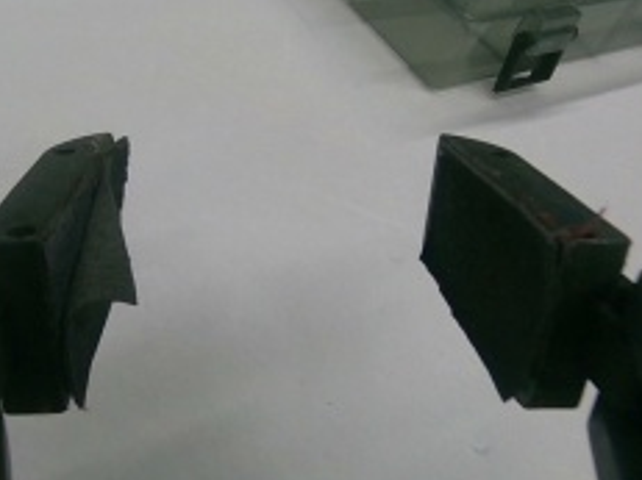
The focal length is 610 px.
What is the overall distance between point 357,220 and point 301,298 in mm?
34

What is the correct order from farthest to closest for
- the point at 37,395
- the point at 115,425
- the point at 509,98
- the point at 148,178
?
the point at 509,98
the point at 148,178
the point at 115,425
the point at 37,395

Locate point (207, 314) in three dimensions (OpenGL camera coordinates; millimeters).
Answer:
(-29, -19, -150)

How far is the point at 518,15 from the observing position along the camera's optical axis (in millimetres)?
215

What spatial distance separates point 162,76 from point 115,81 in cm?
1.6

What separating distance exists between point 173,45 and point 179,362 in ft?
0.41

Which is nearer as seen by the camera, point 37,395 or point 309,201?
point 37,395

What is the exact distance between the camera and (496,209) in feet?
0.30

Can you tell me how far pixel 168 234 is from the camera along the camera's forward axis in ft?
0.53

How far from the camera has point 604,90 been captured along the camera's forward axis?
0.868 ft

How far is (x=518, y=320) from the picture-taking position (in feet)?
0.29

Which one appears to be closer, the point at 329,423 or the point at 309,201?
the point at 329,423

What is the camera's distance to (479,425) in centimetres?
15.4

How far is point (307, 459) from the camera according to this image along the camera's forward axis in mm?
136

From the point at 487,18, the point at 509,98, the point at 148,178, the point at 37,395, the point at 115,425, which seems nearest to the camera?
the point at 37,395

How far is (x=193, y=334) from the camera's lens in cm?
14.6

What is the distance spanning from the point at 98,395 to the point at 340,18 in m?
0.18

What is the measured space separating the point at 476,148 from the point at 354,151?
0.10 m

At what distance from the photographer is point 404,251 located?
0.18m

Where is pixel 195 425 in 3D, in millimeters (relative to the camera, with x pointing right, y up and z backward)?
(-28, -41, -133)

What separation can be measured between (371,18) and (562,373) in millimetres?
193

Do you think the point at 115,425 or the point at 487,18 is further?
the point at 487,18

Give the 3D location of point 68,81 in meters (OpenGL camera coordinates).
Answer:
(-0.082, 0.052, -0.186)
